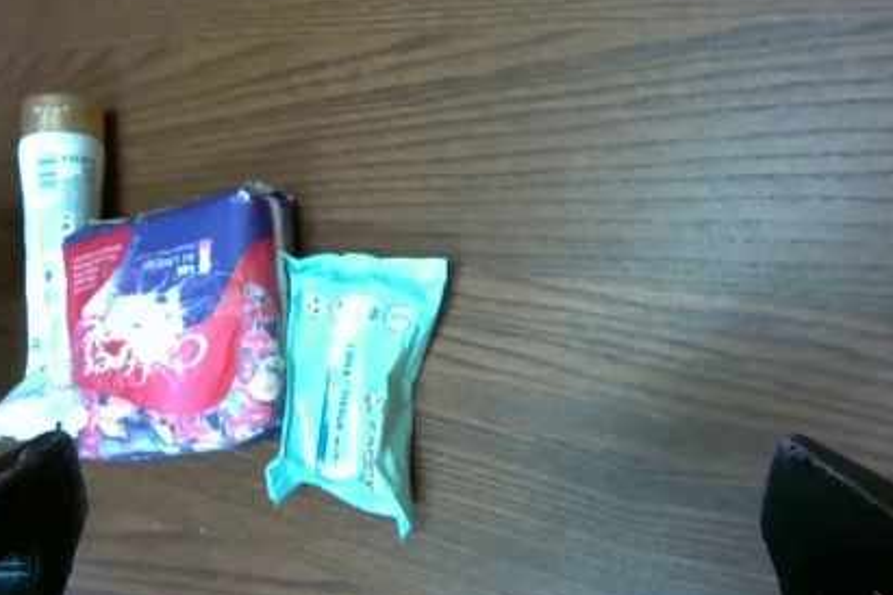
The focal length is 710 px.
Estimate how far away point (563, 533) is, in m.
0.315
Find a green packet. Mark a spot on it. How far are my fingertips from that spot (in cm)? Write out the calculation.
Where the fingertips would meet: at (417, 472), depth ≈ 9.5 cm
Green packet: at (366, 300), depth ≈ 34.1 cm
Forward = object depth − fingertip depth = 34.1 − 9.5 = 24.6 cm
Right of the fingertips ≈ -2.5 cm
Down from the fingertips ≈ 0.7 cm
Straight-line distance = √(forward² + right² + down²) = √(24.6² + (-2.5)² + 0.7²) = 24.7 cm
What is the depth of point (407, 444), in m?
0.344
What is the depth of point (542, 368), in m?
0.327
